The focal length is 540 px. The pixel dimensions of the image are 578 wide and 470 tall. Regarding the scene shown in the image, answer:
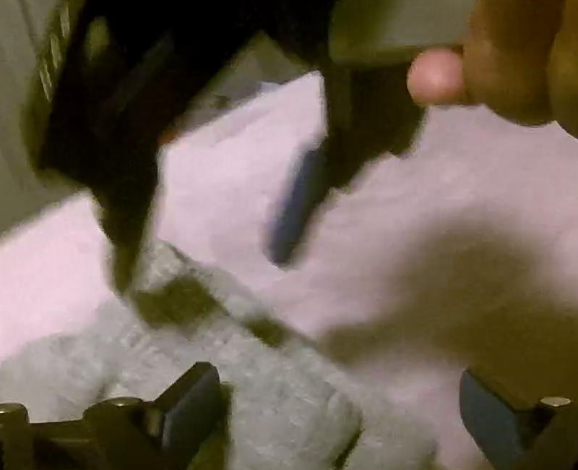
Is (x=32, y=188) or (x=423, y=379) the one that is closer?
(x=423, y=379)

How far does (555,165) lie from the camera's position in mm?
334

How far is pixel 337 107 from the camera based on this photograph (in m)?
0.175

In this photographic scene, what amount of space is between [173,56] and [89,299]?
0.261 metres

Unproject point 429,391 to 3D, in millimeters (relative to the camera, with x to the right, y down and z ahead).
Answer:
(59, 67, 219)

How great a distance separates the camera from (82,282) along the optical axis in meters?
0.380

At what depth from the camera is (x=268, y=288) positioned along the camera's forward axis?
1.010 ft

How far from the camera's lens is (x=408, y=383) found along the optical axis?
0.225 metres

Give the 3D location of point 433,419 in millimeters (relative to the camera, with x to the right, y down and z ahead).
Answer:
(58, 75, 206)

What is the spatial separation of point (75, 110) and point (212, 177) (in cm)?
32.6

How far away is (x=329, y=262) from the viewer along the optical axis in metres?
0.312

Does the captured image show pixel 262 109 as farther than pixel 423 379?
Yes

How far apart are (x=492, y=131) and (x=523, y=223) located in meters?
0.126

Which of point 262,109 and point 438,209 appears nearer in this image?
point 438,209

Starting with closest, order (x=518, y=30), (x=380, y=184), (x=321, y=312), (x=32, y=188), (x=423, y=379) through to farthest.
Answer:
(x=518, y=30) < (x=423, y=379) < (x=321, y=312) < (x=380, y=184) < (x=32, y=188)

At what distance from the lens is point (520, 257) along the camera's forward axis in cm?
27.1

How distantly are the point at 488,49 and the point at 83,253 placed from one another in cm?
37.7

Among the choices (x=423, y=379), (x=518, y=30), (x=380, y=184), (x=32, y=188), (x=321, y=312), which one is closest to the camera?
(x=518, y=30)

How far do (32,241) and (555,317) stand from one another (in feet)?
1.425

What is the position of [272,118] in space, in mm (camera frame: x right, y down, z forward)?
(-17, -117, 538)

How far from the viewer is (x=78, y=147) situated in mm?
141

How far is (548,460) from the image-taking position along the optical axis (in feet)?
0.233

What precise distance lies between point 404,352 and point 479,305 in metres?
0.046
